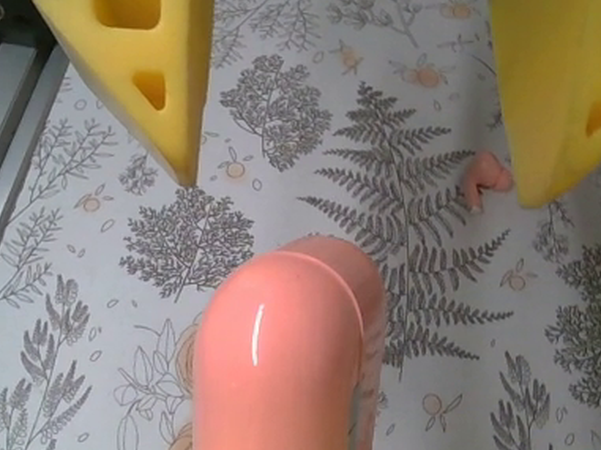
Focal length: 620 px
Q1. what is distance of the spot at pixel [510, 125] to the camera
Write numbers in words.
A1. twelve centimetres

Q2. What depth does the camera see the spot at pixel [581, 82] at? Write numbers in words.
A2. ten centimetres

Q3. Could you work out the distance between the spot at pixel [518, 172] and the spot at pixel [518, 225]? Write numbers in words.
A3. twenty centimetres

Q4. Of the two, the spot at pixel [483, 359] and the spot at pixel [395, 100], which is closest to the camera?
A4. the spot at pixel [483, 359]

